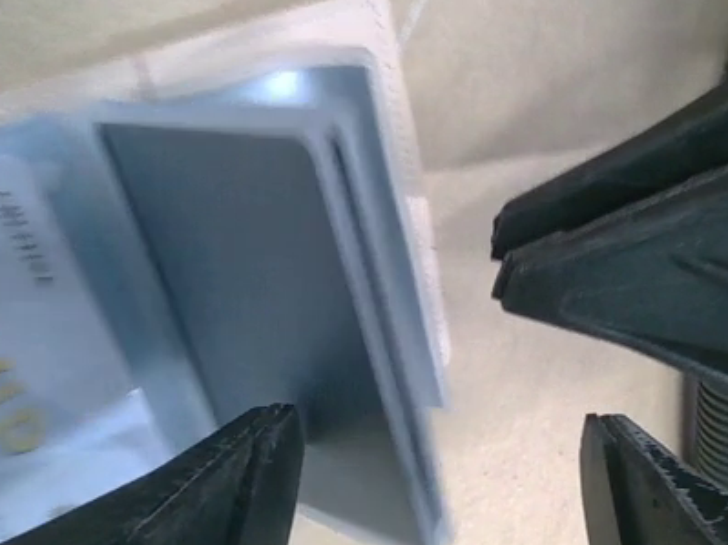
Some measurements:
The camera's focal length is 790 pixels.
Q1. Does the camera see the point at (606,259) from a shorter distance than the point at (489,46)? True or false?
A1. true

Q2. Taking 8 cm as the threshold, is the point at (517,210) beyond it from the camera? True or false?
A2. true

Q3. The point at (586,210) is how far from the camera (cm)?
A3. 18

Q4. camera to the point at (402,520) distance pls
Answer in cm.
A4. 15

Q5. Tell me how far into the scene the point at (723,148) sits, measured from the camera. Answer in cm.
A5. 17

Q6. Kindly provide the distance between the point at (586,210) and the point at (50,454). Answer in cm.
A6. 12

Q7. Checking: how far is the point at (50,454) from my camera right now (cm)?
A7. 16

